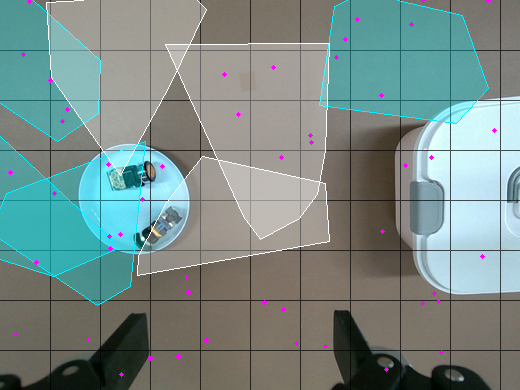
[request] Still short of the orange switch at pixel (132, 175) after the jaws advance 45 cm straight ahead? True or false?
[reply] false
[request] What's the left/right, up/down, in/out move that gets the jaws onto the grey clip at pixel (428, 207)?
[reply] Shift 20.7 cm to the right, 3.3 cm up and 21.2 cm forward.
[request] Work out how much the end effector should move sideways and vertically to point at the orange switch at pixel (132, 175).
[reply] Just 19.7 cm to the left and 6.8 cm up.
